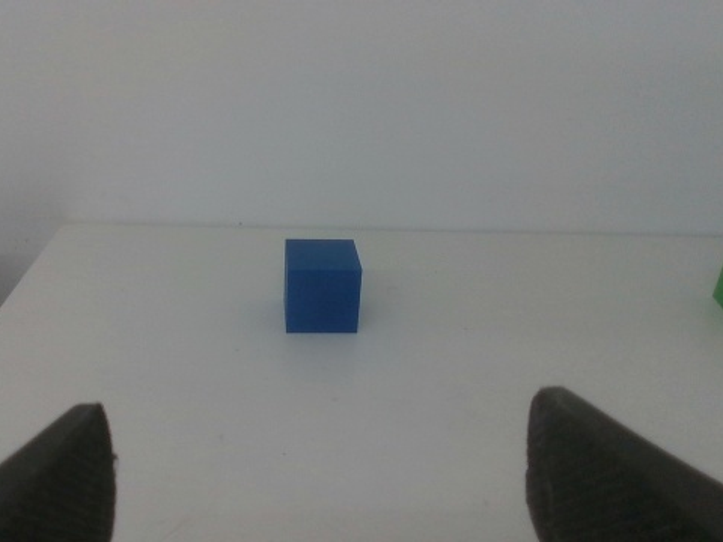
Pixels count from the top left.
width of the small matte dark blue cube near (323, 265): 5 cm
